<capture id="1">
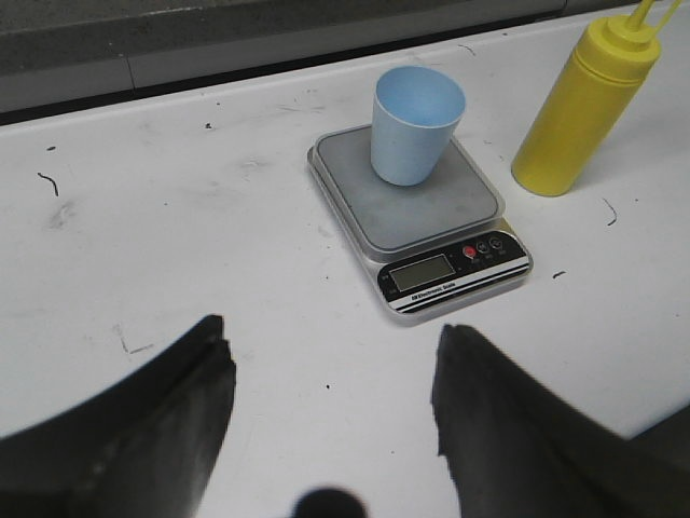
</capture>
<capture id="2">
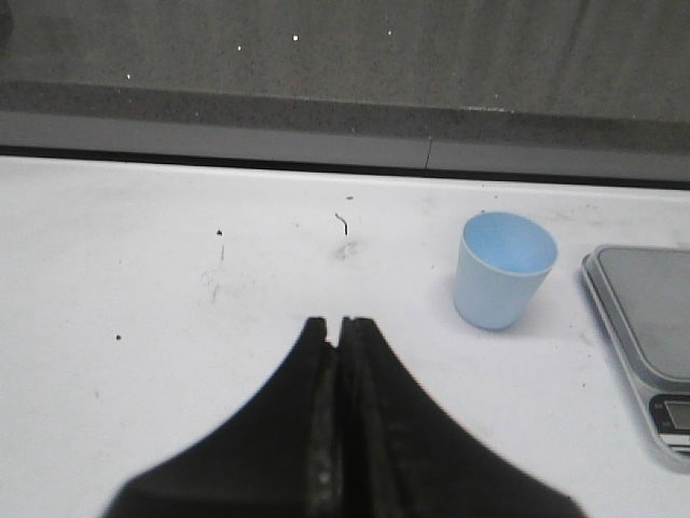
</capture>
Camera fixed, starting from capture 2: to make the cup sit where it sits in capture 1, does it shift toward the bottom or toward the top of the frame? toward the top
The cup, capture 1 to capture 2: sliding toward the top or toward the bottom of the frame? toward the bottom
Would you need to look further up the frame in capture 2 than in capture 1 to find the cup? no
